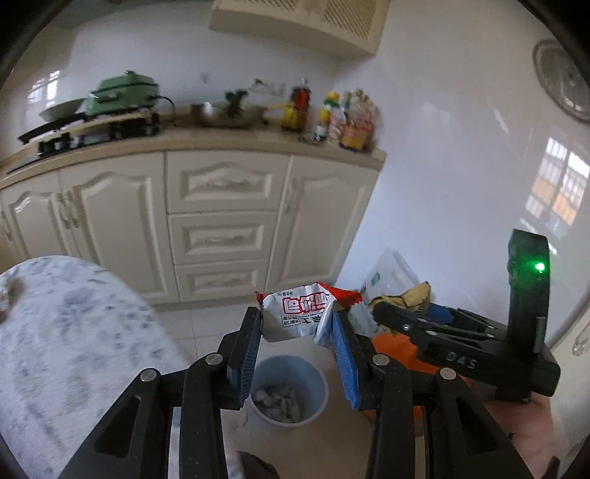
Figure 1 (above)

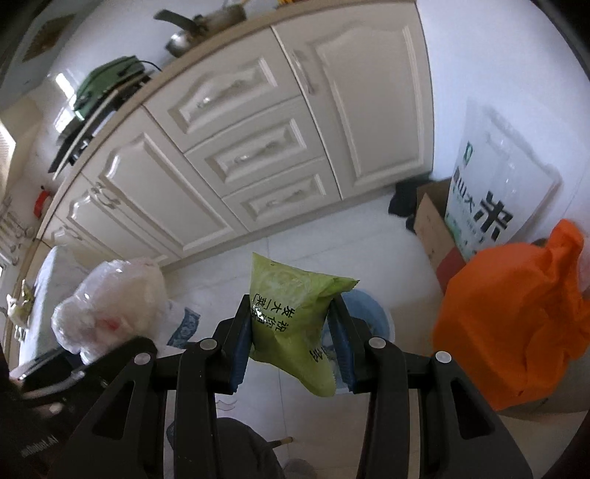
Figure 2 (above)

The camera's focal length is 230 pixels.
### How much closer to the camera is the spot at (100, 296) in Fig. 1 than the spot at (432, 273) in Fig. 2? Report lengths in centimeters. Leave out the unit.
46

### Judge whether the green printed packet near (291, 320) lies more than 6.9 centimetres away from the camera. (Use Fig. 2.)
Yes

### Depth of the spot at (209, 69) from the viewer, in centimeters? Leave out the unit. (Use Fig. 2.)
43

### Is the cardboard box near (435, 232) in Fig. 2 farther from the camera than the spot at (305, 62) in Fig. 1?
No

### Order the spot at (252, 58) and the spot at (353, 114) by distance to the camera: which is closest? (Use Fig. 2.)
spot at (252, 58)

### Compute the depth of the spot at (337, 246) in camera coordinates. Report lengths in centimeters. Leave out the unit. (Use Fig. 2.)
88

